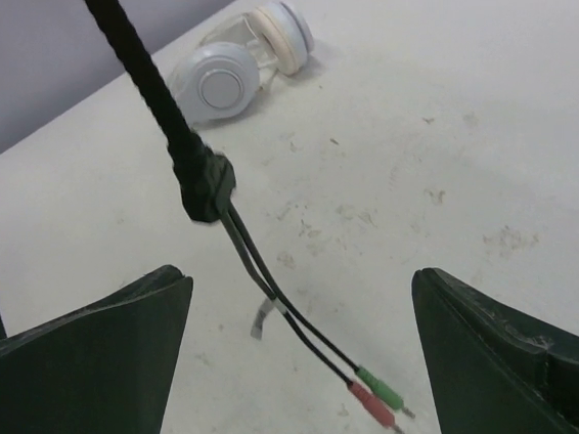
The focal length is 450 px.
Query: If a vertical line through the gripper splits the frame and I delete the piece holding the green plug, is it the left or right piece that gets deleted?
Result: Right.
Query: If the robot turns its camera a little to the left, does the green plug move toward the middle of the view?
Result: No.
